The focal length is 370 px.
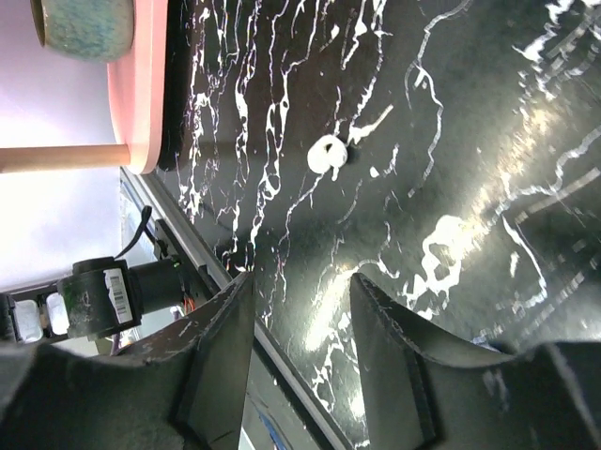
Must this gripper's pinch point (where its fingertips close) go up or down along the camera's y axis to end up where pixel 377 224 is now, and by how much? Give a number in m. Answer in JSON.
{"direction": "up", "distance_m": 0.022}

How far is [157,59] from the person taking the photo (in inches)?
15.51

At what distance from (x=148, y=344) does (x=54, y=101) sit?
24.65 inches

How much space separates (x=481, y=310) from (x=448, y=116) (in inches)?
3.83

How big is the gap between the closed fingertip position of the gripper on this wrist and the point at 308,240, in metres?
0.132

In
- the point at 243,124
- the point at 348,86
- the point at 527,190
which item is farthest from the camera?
the point at 243,124

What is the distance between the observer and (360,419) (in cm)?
26.9

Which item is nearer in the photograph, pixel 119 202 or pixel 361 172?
pixel 361 172

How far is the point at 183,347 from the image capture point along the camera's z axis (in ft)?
0.239

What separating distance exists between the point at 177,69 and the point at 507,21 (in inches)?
14.01

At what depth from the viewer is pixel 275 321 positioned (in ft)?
1.115

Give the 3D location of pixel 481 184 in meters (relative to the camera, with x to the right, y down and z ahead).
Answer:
(0.083, -0.021, 0.171)

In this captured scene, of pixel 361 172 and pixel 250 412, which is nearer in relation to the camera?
pixel 361 172

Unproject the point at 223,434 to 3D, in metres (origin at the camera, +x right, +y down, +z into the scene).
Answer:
(-0.020, 0.051, 0.090)

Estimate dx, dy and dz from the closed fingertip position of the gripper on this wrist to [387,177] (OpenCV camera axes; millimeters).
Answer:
(50, -49, 64)

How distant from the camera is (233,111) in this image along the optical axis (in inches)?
13.10

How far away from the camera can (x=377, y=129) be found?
213 mm

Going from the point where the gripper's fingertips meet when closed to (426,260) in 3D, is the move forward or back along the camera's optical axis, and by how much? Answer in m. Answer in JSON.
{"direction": "forward", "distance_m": 0.053}

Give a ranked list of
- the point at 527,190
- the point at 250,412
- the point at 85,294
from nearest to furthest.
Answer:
the point at 527,190 → the point at 85,294 → the point at 250,412

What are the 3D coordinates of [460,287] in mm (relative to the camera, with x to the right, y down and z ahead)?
(81, 30, 189)

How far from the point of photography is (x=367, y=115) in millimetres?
216

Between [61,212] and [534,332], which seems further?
[61,212]

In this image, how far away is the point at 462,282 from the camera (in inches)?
7.38

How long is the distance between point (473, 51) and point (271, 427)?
0.373 m

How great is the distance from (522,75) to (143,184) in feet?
1.829

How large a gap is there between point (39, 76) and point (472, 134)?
1.974 feet

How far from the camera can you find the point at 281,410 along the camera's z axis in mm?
359
